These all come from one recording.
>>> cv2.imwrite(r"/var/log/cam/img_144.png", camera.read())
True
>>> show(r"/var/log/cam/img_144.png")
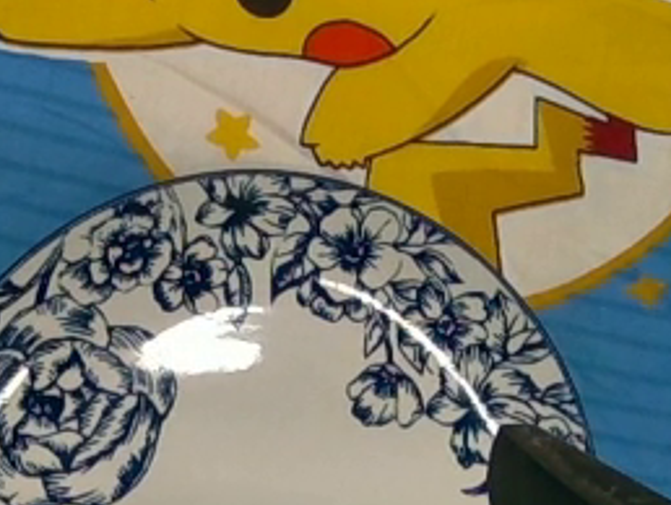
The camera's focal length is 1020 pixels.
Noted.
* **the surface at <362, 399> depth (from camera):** 324 mm.
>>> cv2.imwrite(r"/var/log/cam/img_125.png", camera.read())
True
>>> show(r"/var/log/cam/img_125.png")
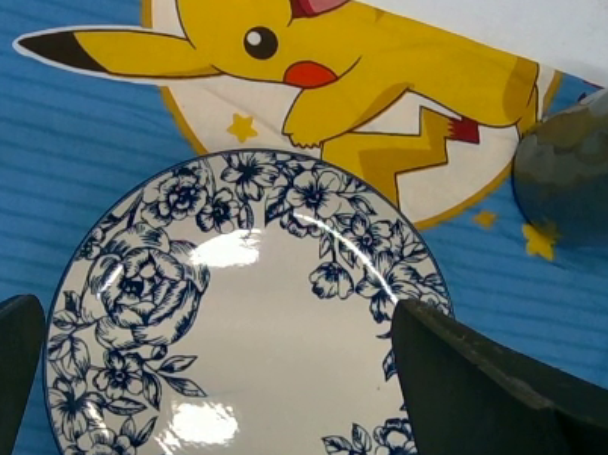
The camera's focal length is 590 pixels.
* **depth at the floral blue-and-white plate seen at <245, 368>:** 309 mm.
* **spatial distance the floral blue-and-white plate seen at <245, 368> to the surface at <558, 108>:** 248 mm.
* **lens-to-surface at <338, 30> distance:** 345 mm.
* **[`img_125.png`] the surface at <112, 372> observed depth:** 288 mm.
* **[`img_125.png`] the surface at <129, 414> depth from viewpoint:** 289 mm.
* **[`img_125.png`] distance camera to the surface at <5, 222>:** 284 mm.
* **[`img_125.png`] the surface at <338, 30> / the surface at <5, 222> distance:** 211 mm.
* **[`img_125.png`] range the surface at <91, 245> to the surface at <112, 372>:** 65 mm.
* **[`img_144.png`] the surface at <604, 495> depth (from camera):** 113 mm.
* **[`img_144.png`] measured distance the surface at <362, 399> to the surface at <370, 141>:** 85 mm.
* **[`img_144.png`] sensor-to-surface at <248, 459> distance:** 311 mm.
